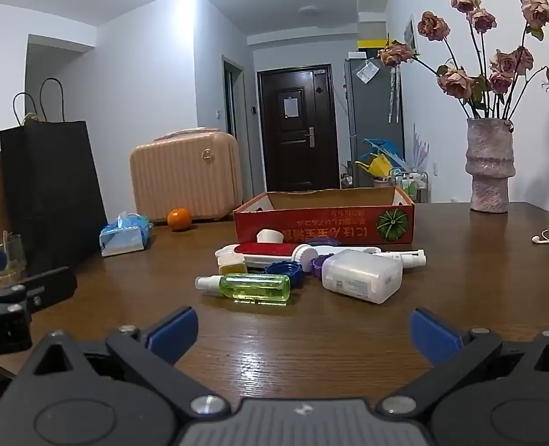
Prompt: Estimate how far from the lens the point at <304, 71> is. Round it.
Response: ~473 centimetres.

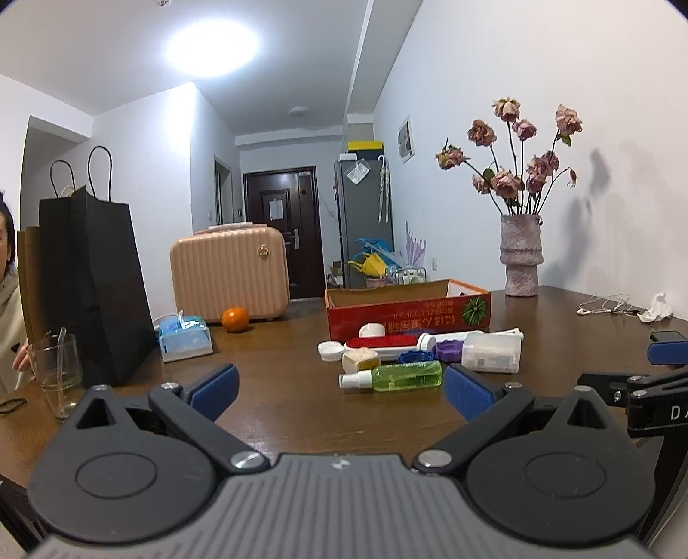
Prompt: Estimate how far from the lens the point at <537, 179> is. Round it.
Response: ~70 centimetres.

